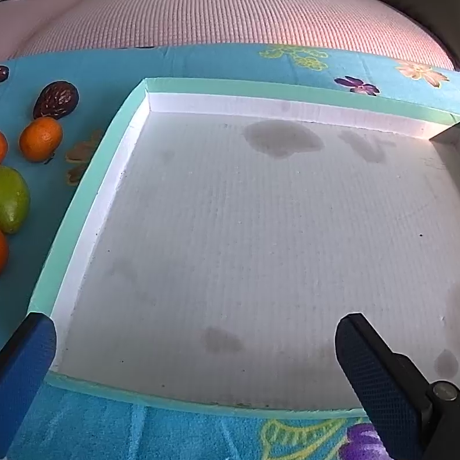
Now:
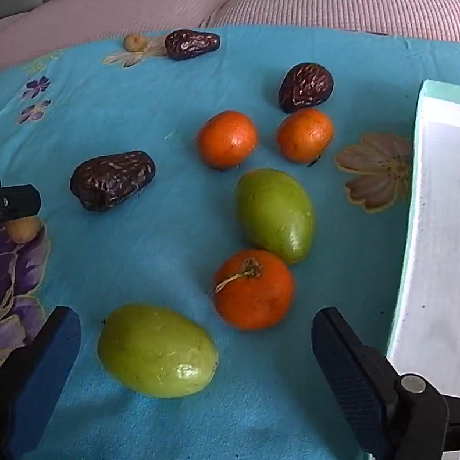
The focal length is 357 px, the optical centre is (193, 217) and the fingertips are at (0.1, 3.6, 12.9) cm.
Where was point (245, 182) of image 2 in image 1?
out of view
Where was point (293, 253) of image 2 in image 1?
[8, 224]
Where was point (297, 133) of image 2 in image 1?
[28, 138]
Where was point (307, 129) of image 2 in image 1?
[35, 133]
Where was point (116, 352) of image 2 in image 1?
out of view
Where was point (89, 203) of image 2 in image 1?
out of view
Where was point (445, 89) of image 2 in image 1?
[166, 83]
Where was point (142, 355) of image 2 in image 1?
out of view
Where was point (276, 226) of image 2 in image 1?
out of view
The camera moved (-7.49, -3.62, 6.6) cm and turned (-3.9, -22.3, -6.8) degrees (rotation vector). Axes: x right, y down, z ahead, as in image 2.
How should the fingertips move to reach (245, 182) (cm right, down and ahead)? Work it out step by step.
In image 1: out of view, so can't triangulate
Depth by eye ≈ 17.9 cm
Right of the camera = (x - centre x) * depth / focal length = (245 - 193) * 17.9 / 357 = 2.6 cm
Down from the camera = (y - centre y) * depth / focal length = (182 - 217) * 17.9 / 357 = -1.8 cm
From the fingertips = (right, down, depth) - fingertips = (2.6, -1.8, 17.9) - (0.1, 3.6, 12.9) = (2.5, -5.4, 5.0) cm
Between the fingers? no
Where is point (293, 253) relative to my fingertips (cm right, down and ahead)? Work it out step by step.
In image 1: (8, 224)
Lens distortion: too large to triangulate
Depth by eye ≈ 16.0 cm
Right of the camera ≈ 4.7 cm
Down from the camera ≈ 1.7 cm
From the fingertips = (right, down, depth) - fingertips = (4.7, 1.7, 16.0) - (0.1, 3.6, 12.9) = (4.6, -1.9, 3.1) cm
Between the fingers? no
